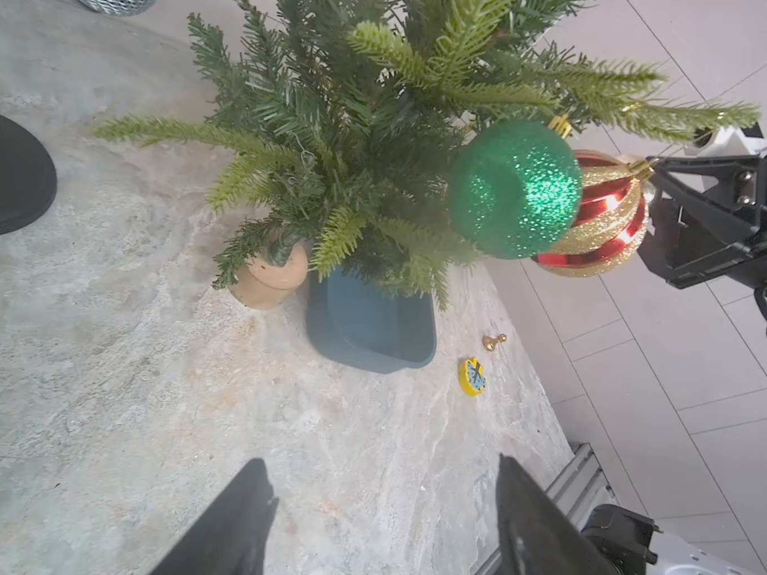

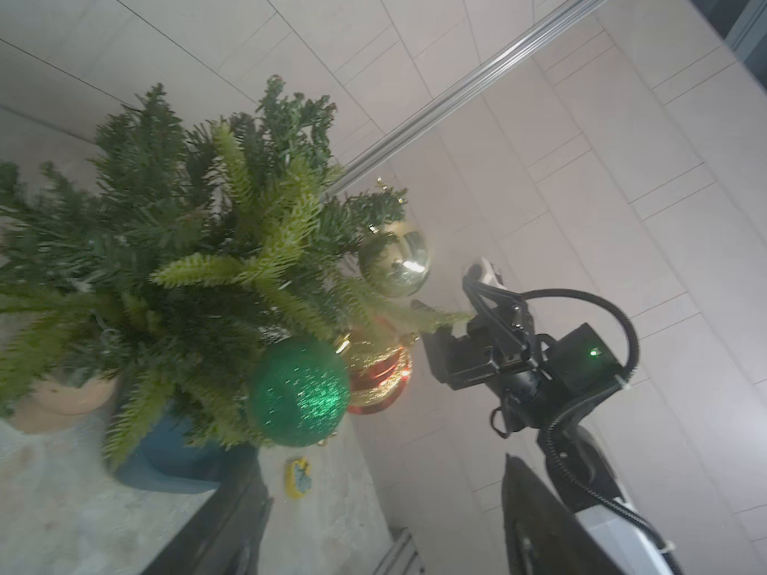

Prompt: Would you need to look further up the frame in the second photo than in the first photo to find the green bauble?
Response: no

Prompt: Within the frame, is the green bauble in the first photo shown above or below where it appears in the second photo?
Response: above

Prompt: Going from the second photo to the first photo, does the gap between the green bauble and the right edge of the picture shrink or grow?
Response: shrink

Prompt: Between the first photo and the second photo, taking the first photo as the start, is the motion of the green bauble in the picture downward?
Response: yes

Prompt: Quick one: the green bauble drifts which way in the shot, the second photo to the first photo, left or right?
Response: right

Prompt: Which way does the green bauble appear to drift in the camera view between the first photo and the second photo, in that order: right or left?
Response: left

